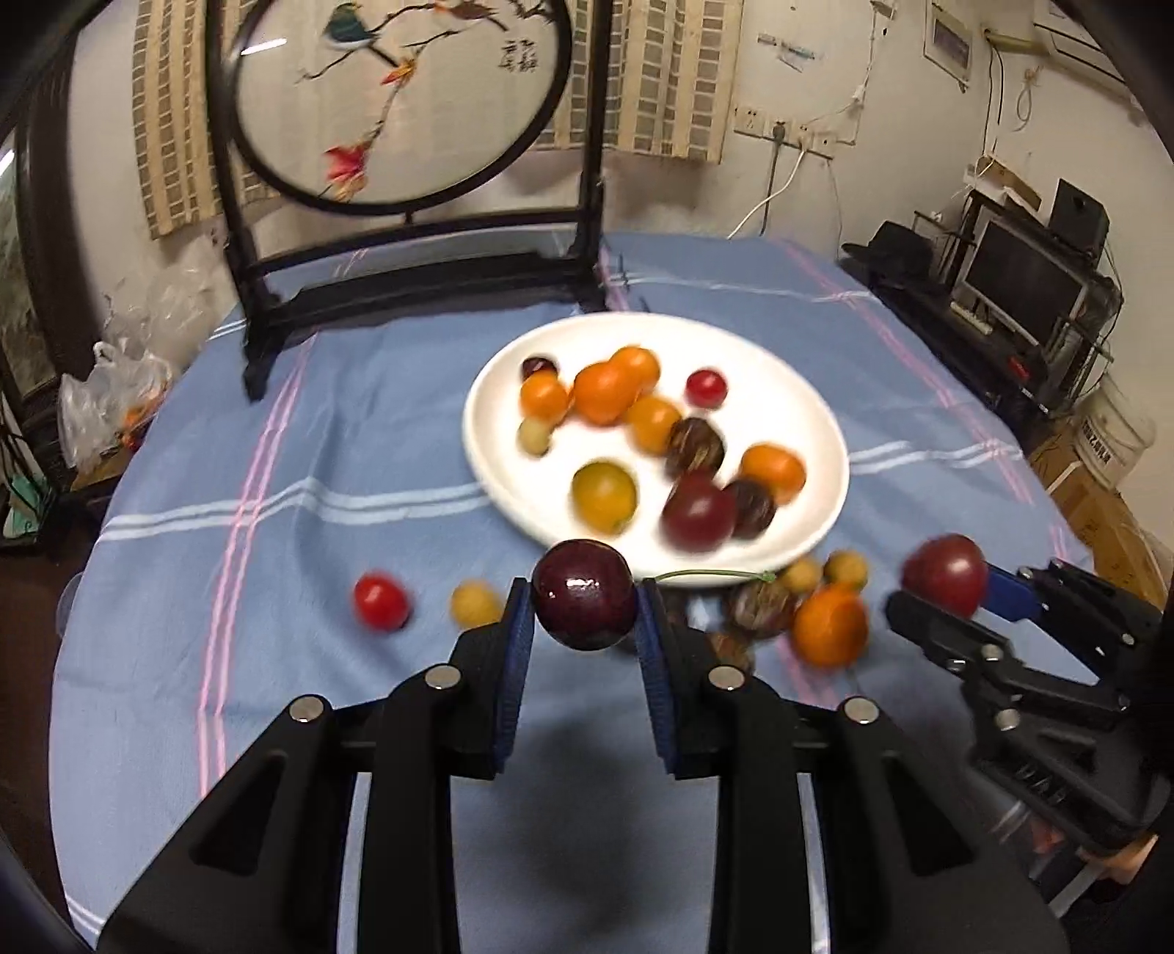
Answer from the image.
[request] To slide the red cherry tomato near (380, 600) toward the centre of the photo, which side of it should I push, left or right?
[reply] Left.
[request] Which side edge of the image, right or left, would the red cherry tomato near (380, 600) reach if pushed sideways along the longest route out?
[reply] Right.
[request] A bar sliding in from the right side of the image would reach which one last, the dark cherry near (585, 593) or the tangerine near (830, 628)?
[reply] The dark cherry.
[request] When painting this scene from back to front, would the tangerine near (830, 628) be painted after the plum?
[reply] No.
[request] In a depth map where nearer surfaces are rendered brighter, which of the yellow longan or the plum would appear brighter?
[reply] The plum.
[request] To centre the plum, which direction would be counterproductive to pan, right or left?
[reply] Left.
